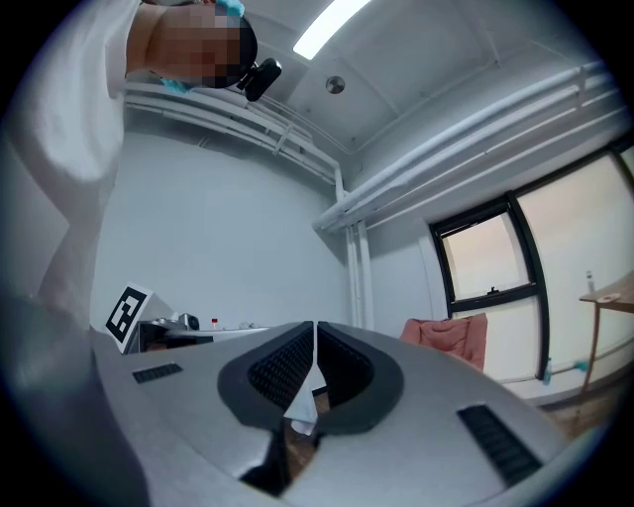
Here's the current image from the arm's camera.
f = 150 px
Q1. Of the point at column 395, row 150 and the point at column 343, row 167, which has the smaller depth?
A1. the point at column 395, row 150

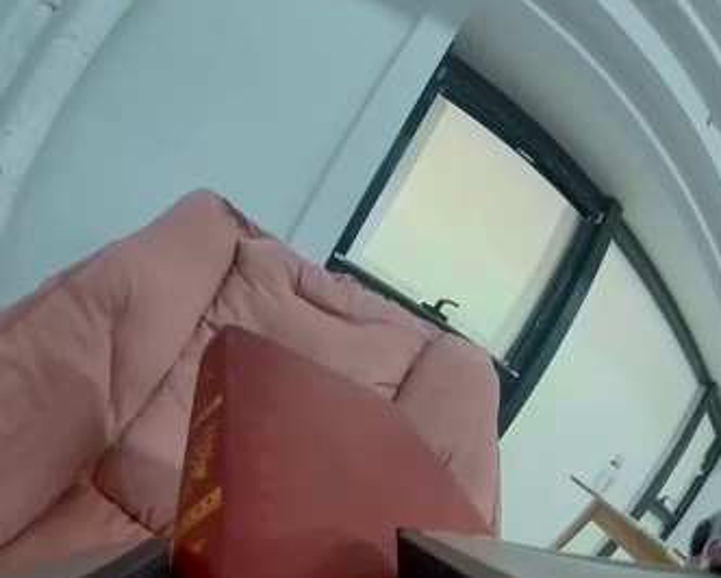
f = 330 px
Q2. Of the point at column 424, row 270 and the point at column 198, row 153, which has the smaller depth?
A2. the point at column 198, row 153

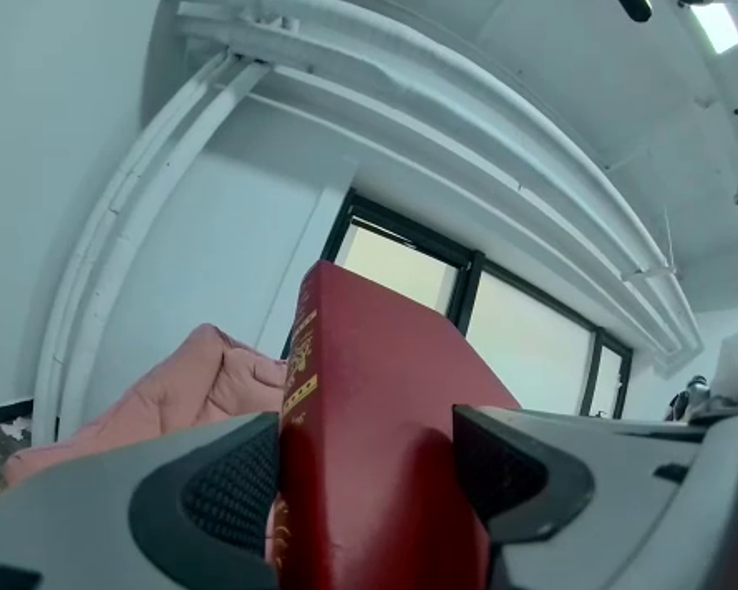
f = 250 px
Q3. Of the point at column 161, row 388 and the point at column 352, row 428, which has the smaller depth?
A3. the point at column 352, row 428

